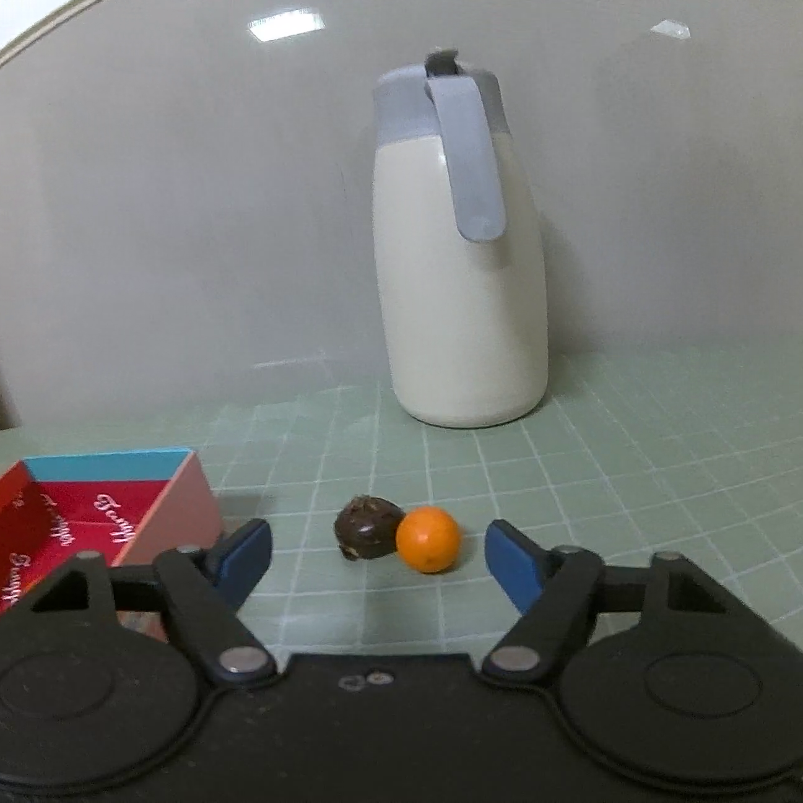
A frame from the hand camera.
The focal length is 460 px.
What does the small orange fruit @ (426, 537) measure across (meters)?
About 0.031 m.
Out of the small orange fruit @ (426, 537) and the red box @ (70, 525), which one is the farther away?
The red box.
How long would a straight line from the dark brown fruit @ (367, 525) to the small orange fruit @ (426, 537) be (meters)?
About 0.034 m.
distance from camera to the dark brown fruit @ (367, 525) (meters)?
About 0.225 m.
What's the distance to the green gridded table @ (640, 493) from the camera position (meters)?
About 0.237 m.
